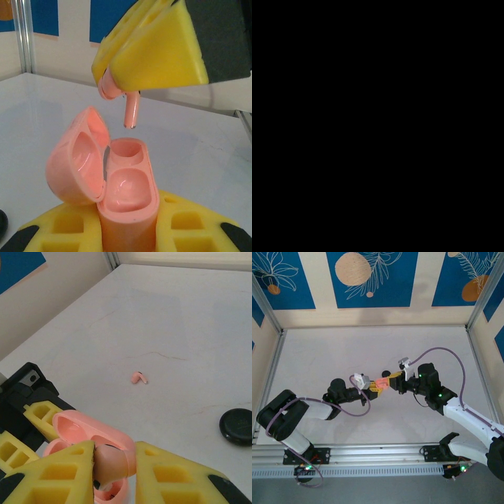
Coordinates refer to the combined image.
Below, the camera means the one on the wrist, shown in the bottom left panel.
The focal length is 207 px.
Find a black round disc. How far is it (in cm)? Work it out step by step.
Position in the image: (242, 426)
Edges: (234, 443), (250, 410)
Apparent size = √((250 − 234)² + (443 − 410)²) = 37 px
Actual size ≈ 4.7 cm
Depth = focal length × actual size ÷ apparent size = 207 × 4.7 ÷ 37 = 26.3 cm
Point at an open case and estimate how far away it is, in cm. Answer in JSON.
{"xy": [83, 428], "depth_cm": 11.8}
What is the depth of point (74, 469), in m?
0.070
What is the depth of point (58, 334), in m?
0.592
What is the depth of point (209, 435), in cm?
27.4
